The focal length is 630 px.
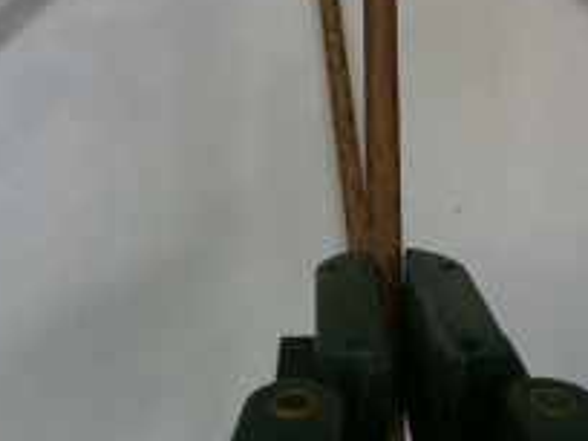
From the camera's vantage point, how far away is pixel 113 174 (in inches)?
6.54

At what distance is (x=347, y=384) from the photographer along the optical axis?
74 mm

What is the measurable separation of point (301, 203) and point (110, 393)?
68 millimetres

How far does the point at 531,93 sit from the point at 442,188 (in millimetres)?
36

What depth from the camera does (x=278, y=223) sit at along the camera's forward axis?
16.3 cm

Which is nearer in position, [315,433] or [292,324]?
[315,433]

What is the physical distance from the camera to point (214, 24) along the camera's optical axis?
0.566ft

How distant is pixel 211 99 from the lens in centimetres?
16.9

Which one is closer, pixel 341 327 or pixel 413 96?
pixel 341 327

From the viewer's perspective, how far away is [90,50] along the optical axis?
17.2cm

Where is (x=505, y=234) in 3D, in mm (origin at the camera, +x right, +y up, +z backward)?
(56, -4, -161)

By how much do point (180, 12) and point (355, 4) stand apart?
4.7cm

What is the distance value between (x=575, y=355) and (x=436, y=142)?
2.61 inches

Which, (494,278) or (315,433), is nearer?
(315,433)

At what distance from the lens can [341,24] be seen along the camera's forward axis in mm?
172

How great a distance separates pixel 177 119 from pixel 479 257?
0.285 ft

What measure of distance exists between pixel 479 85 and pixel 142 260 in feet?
0.329

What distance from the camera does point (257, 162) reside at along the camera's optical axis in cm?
16.6

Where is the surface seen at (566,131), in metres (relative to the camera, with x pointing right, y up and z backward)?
(0.073, 0.024, -0.165)

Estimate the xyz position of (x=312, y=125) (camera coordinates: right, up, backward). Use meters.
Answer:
(0.005, 0.025, -0.167)

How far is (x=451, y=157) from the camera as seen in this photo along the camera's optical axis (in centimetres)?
16.5
